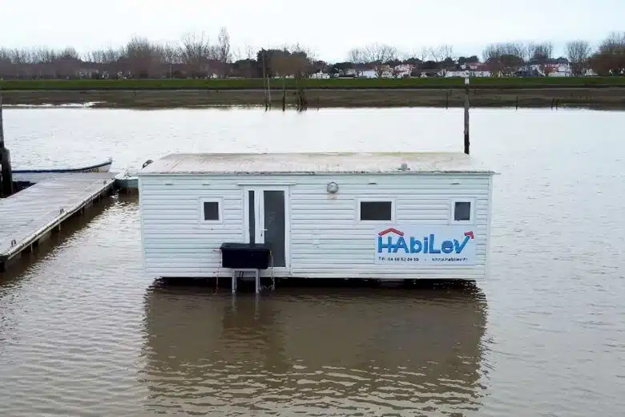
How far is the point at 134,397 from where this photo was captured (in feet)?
38.0

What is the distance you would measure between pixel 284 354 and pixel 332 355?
85cm

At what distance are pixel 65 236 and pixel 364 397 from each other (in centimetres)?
1298

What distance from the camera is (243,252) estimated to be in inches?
598

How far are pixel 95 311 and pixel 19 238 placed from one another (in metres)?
4.67

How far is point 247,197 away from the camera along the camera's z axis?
51.0ft

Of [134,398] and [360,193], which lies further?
[360,193]

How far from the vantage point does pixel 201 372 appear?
1244 cm

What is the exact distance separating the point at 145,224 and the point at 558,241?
446 inches

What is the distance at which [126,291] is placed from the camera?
1650 cm

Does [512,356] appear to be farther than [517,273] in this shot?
No

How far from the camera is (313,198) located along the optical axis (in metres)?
15.5

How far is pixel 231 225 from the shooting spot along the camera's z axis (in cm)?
1559

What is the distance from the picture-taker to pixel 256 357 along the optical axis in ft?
43.1

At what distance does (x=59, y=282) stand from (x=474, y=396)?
9.97 metres

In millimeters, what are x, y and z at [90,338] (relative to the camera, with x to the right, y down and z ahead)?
(-3996, 2325, 13844)

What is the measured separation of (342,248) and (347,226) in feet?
1.48

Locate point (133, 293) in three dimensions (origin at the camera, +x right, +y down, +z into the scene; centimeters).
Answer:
(-380, 180, 1636)

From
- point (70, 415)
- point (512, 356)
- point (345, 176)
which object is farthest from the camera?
point (345, 176)

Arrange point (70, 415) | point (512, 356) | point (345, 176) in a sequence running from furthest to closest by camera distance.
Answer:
point (345, 176) > point (512, 356) > point (70, 415)

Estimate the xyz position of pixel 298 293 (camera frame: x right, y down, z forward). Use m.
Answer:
(-0.29, 1.77, 15.99)

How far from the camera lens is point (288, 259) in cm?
1577

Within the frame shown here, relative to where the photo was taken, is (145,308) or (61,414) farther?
(145,308)
